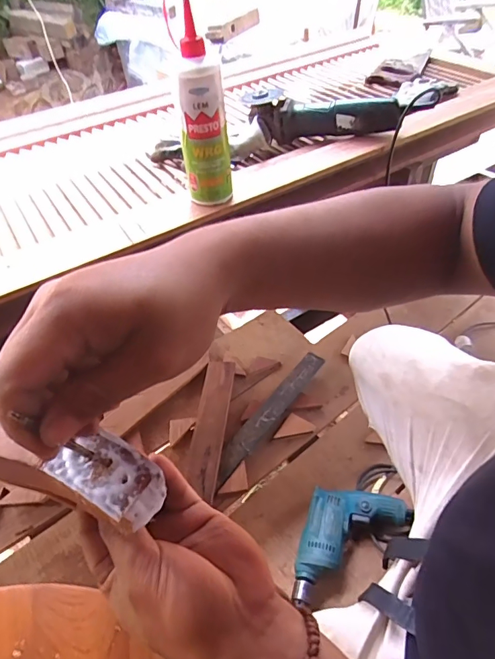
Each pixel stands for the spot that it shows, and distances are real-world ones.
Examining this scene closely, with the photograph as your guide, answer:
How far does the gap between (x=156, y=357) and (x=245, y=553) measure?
0.461 ft

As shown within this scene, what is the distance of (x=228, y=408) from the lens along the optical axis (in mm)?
1008

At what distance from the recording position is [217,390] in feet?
3.349

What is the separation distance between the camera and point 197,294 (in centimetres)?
21.4

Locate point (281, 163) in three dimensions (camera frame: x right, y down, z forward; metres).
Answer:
(0.056, -0.280, 0.738)

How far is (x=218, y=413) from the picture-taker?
996 millimetres

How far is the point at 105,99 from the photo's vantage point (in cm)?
101.5

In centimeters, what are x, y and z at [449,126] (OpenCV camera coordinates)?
(36.6, -36.7, 79.2)

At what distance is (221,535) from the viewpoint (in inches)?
10.46

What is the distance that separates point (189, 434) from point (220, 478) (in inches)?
5.18

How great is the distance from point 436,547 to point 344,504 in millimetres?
434

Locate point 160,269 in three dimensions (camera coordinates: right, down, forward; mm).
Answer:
(-42, -29, 210)

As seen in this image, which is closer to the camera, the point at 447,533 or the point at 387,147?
the point at 447,533

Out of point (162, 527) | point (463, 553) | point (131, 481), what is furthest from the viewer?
point (463, 553)

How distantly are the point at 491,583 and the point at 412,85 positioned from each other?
2.923ft

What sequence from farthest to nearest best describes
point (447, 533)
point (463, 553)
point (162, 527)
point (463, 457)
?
point (463, 457) → point (447, 533) → point (463, 553) → point (162, 527)

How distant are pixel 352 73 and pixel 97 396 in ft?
4.242

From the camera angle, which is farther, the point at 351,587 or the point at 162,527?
the point at 351,587

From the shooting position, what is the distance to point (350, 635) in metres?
0.499

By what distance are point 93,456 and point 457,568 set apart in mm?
285

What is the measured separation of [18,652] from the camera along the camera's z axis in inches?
12.98

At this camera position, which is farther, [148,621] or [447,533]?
[447,533]

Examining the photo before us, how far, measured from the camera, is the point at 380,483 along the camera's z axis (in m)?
0.847
